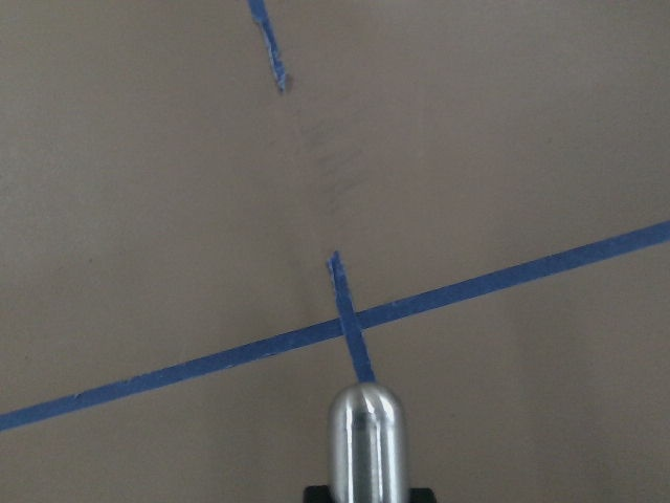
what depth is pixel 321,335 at 26.8 cm.
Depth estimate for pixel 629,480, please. 23.1 cm.
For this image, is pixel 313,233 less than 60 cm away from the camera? Yes.
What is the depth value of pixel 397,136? 28.1 cm.
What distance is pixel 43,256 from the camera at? 30.6 cm.
